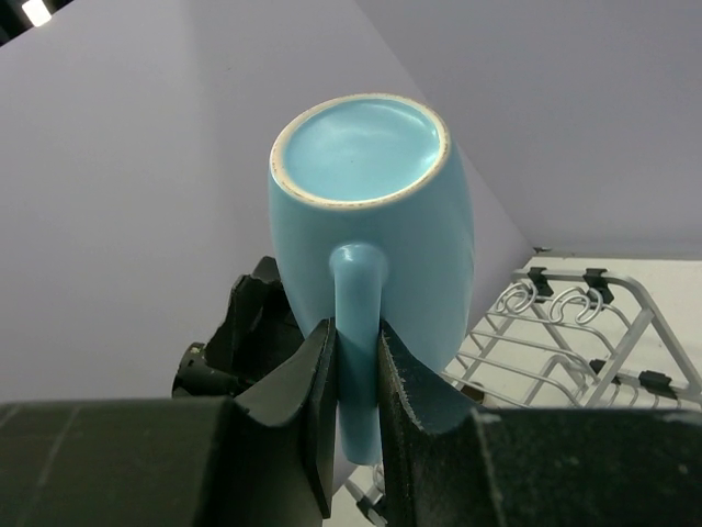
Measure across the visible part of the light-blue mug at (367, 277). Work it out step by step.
Actual size ≈ 6.6 cm
Edge pixels: (287, 294), (472, 257)
Apparent size = √((472 − 287)² + (294 − 257)²) = 189 px
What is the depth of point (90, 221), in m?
0.71
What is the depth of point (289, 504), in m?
0.06
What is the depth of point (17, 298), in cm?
67.7
